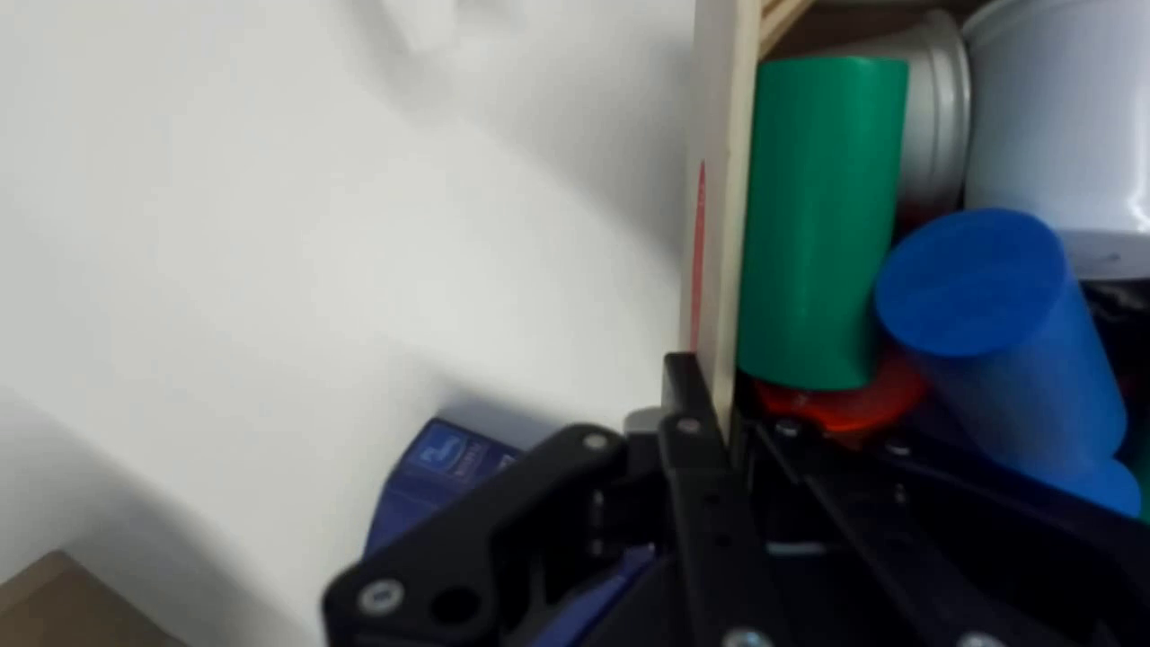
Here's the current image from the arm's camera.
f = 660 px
[request] Would a 5 centimeters slot accommodate the green cylinder located at (x=828, y=100) widthwise? Yes or no?
[reply] Yes.
[request] What's the distance to the green cylinder located at (x=828, y=100) from the camera position? Roughly is fine.
[reply] 12 centimeters, roughly.
